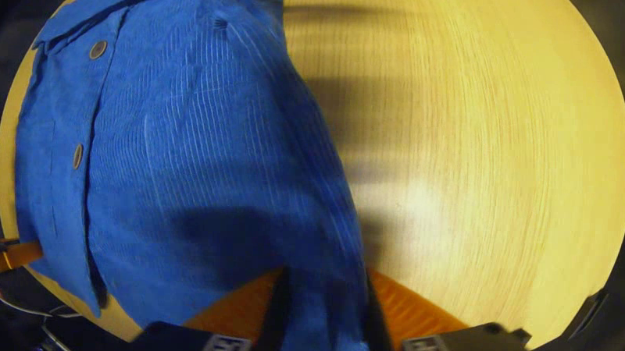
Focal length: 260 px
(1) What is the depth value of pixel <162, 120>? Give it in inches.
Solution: About 5.2 in.
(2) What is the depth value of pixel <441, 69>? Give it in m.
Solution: About 0.124 m.
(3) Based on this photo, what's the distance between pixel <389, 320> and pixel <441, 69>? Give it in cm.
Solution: About 15.4 cm.
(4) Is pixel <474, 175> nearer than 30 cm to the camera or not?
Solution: Yes.
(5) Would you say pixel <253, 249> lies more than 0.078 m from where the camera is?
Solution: Yes.
